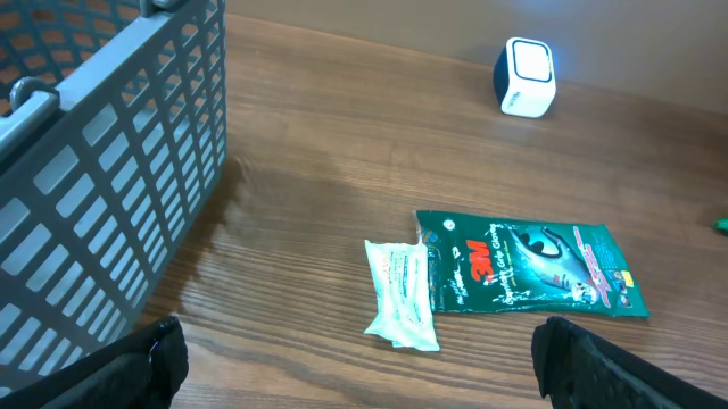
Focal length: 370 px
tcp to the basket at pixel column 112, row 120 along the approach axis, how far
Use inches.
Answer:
6 in
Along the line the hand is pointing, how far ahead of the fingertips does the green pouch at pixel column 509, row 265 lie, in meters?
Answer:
0.31 m
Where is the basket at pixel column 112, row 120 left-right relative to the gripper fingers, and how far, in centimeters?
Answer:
Left by 16 cm
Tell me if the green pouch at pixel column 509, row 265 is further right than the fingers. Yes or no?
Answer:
Yes
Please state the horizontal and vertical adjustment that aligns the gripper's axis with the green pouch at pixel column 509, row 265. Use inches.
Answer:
Right by 7 in; down by 8 in
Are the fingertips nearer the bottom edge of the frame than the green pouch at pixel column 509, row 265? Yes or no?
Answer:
Yes
